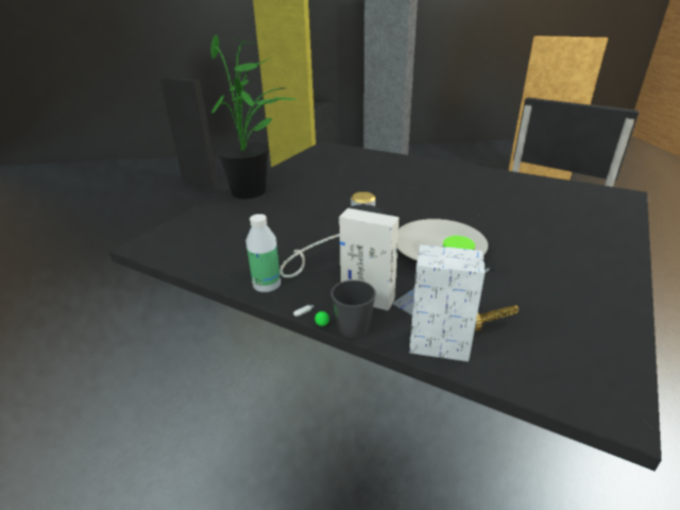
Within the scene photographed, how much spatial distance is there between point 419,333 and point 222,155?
2.637 ft

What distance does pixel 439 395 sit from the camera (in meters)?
1.583

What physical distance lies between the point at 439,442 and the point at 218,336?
0.996 m

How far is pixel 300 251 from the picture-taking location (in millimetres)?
1026

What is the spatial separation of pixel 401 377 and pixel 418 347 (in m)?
0.982

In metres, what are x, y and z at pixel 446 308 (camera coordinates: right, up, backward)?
(0.165, -0.083, -0.677)

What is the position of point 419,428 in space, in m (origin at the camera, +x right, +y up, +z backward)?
(0.266, -0.583, -1.468)

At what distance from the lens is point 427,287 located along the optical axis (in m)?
0.665

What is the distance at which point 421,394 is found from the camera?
5.212 feet

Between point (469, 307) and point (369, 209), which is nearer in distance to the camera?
point (469, 307)

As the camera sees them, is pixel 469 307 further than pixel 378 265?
No

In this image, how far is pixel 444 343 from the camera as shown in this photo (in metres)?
0.715

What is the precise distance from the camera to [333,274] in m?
0.949

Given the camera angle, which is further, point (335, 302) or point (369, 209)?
point (369, 209)

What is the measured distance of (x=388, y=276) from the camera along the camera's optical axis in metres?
0.799

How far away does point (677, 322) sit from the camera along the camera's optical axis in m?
1.889

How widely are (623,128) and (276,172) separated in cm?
132.1
